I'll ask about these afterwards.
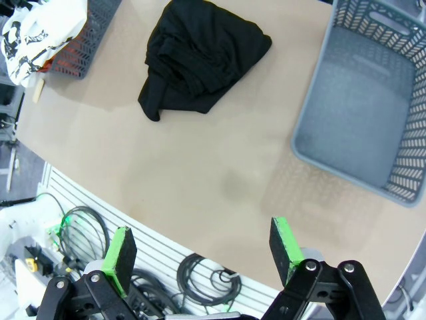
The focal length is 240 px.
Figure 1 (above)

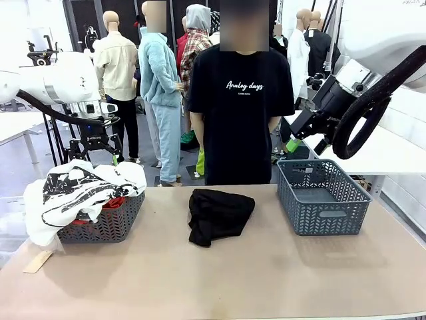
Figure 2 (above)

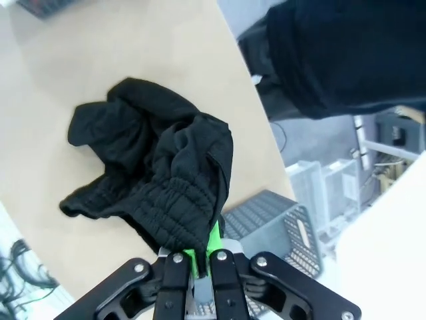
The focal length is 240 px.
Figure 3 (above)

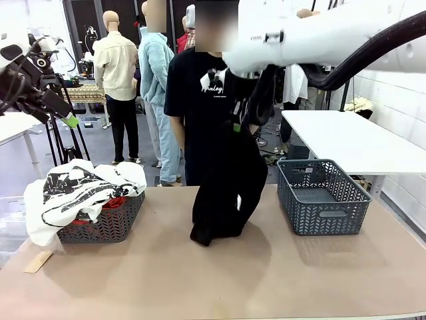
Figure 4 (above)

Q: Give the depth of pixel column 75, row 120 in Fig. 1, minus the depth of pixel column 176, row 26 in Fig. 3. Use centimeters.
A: 15 cm
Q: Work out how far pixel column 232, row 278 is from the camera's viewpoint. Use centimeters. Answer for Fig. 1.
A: 60 cm
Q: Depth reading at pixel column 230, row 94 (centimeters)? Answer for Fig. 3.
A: 47 cm
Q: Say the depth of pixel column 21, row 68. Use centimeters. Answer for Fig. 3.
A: 33 cm
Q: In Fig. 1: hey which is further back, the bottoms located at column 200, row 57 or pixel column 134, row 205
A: pixel column 134, row 205
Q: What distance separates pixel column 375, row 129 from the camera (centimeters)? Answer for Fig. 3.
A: 180 cm
